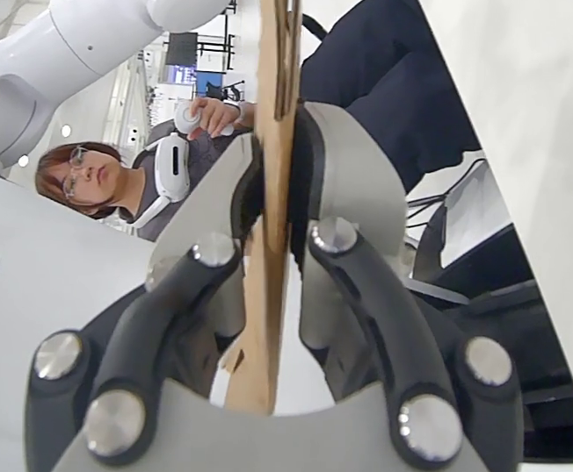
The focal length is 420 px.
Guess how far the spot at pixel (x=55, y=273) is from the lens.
14.4 in, roughly.

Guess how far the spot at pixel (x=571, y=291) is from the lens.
10.7 in, roughly.

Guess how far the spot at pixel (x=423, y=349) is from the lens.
2.8 in, roughly.

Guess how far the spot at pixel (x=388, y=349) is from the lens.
2.8 in, roughly.

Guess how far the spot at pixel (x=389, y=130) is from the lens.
26.2 in, roughly.

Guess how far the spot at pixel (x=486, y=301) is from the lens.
32.4 in, roughly.

